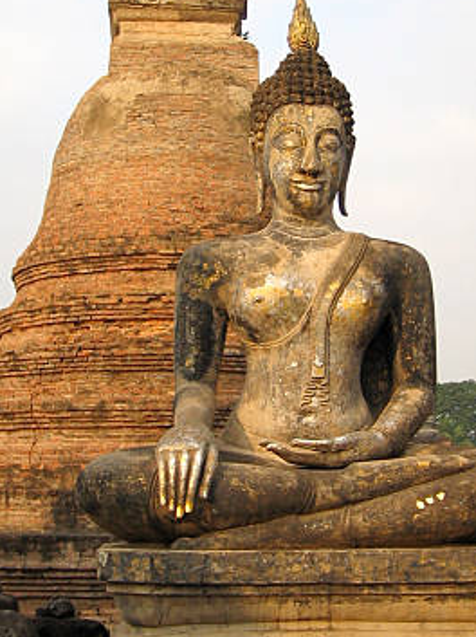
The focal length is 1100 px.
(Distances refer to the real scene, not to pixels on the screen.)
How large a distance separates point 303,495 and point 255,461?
0.45 m

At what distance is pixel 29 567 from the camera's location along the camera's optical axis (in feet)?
32.3

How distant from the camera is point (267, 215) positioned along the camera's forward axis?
680cm

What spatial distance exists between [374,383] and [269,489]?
4.71 ft

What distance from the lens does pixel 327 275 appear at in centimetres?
584

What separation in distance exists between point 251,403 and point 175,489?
3.10 ft

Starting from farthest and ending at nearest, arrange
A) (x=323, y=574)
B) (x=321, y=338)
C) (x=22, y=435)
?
(x=22, y=435) → (x=321, y=338) → (x=323, y=574)

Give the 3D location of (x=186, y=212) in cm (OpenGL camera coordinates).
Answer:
(-66, 136, -1406)

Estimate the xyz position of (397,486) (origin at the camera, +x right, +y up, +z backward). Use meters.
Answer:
(0.74, -0.78, -5.16)

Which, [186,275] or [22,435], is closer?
[186,275]

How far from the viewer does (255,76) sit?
15427 mm

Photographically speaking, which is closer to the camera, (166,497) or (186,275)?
(166,497)

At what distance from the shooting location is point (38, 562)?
9897 mm

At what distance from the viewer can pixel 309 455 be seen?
5.41m

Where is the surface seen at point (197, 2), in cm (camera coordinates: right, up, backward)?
(-58, 450, -1555)

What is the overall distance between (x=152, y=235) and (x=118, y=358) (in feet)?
5.69

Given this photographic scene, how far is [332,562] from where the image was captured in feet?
15.9

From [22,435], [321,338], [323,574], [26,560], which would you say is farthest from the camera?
[22,435]

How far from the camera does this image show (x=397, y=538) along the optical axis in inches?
198

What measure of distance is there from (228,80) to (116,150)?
188 centimetres

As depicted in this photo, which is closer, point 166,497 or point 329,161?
point 166,497

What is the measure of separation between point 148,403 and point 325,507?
749 cm

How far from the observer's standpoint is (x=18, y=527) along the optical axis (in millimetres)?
11197
